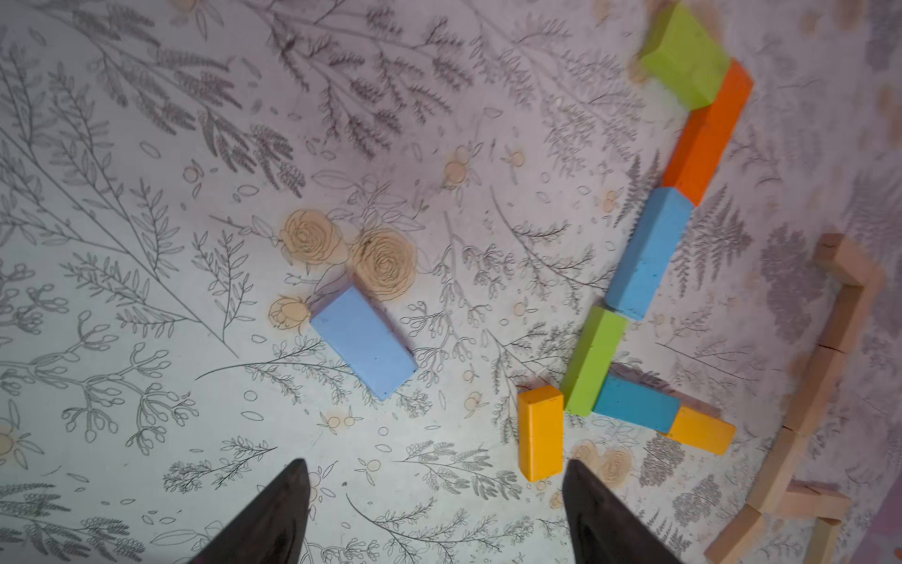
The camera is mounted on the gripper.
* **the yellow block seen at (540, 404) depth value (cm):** 22
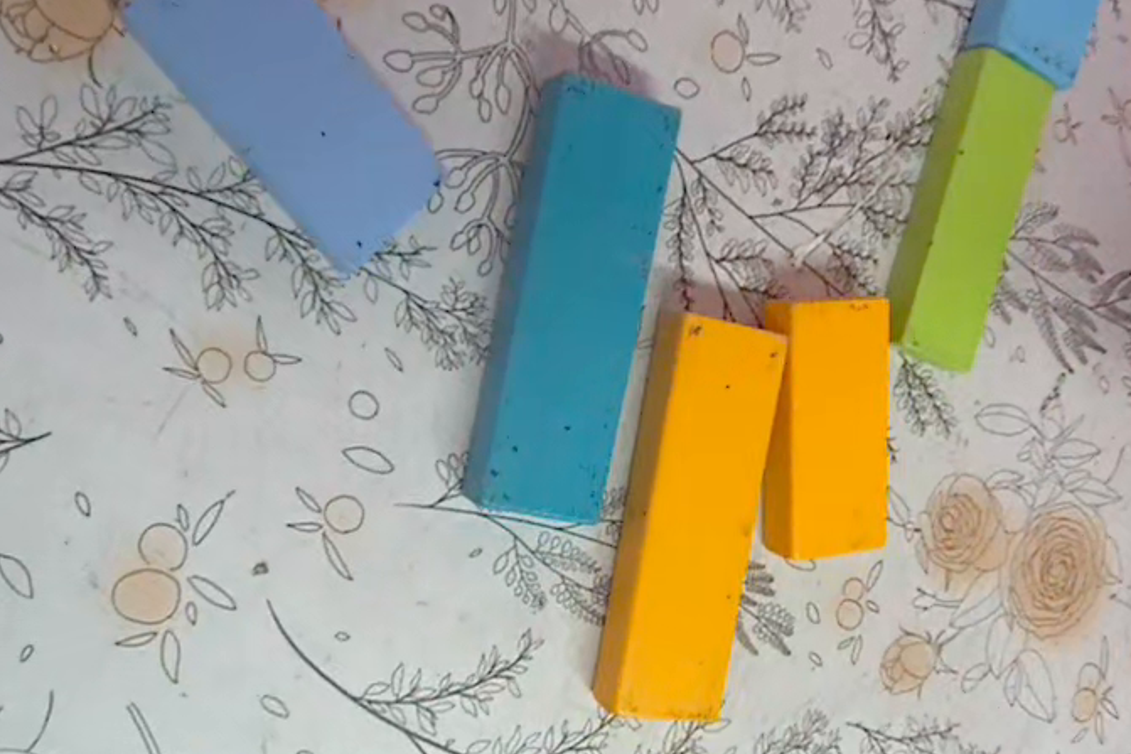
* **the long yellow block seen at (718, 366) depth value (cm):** 26
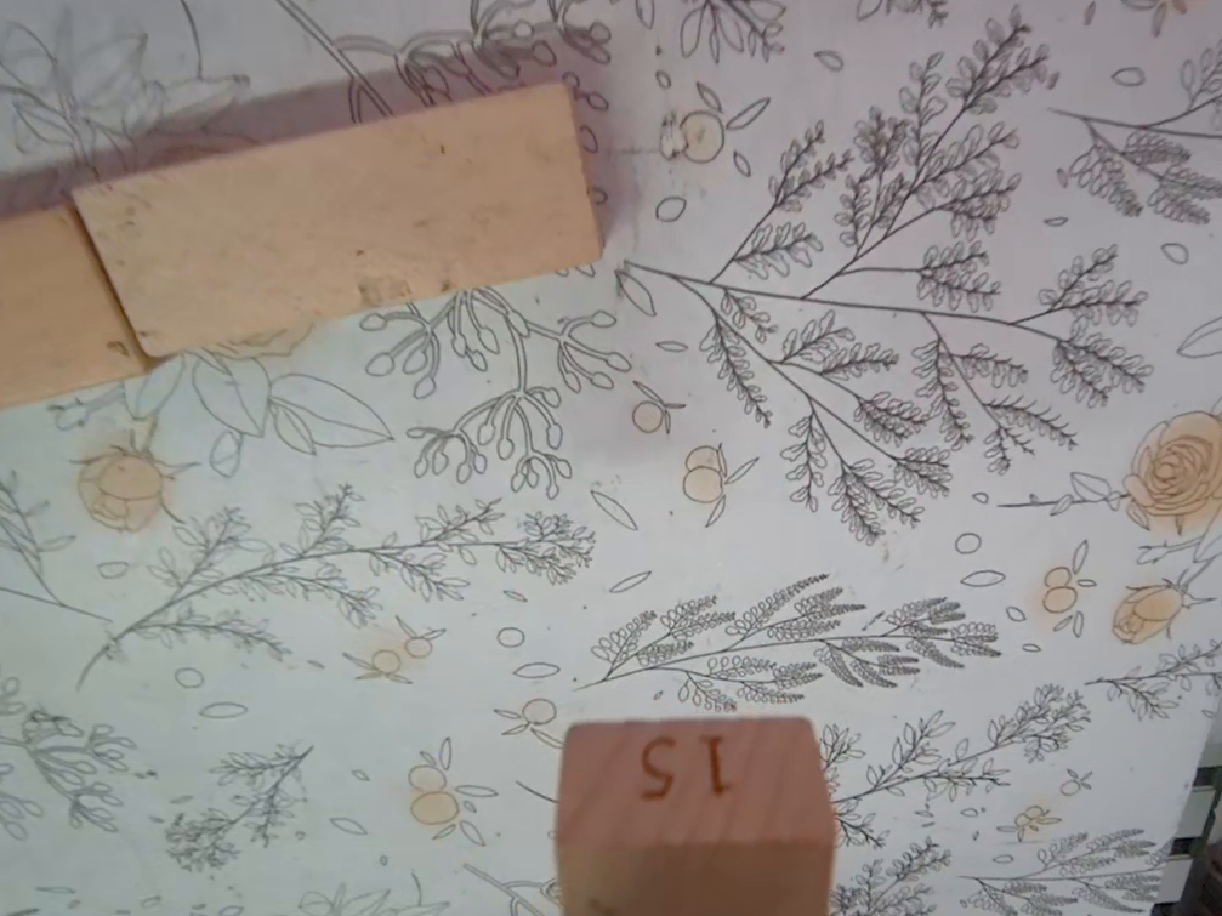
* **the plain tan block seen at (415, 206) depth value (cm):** 15
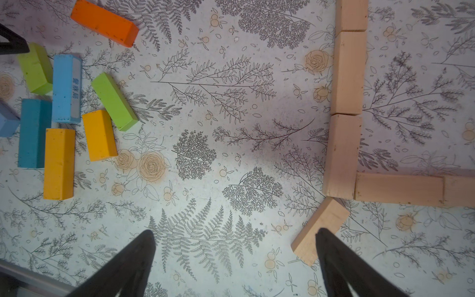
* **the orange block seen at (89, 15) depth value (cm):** 23
